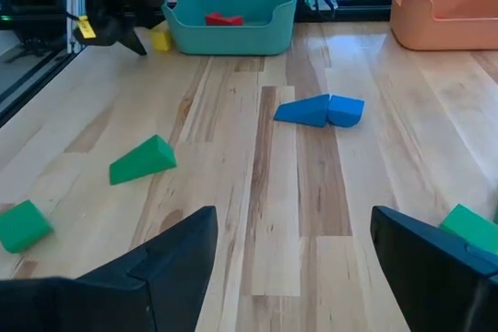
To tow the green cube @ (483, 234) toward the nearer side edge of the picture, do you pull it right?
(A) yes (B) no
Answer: (A)
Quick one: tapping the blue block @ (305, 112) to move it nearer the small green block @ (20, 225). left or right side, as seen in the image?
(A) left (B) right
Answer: (B)
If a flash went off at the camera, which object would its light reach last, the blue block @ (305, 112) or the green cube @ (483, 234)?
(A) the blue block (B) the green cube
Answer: (A)
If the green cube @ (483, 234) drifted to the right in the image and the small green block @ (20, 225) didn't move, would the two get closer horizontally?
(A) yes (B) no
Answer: (B)
